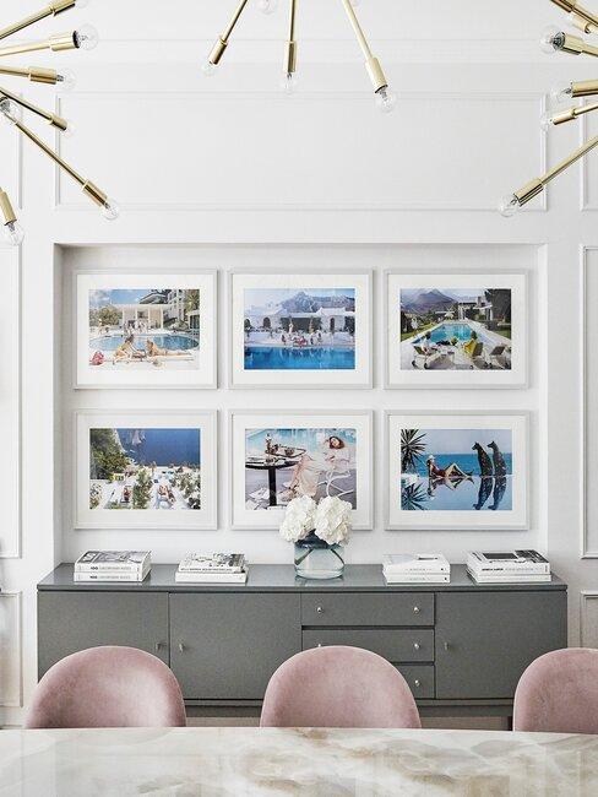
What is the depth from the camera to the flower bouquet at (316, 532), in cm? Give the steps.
Opposite edges: (310, 496), (310, 580)
Actual span across the view ≈ 33.5 cm
Apparent span = 580 - 496 = 84 px
Focal length ≈ 750 px
Distance from the camera = focal length · actual span / apparent span = 750 · 33.5 / 84 = 299.1 cm
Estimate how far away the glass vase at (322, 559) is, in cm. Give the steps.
Opposite edges: (293, 560), (344, 560)
Actual span across the view ≈ 20.7 cm
Apparent span = 344 - 293 = 51 px
Distance from the camera = focal length · actual span / apparent span = 750 · 20.7 / 51 = 304.4 cm
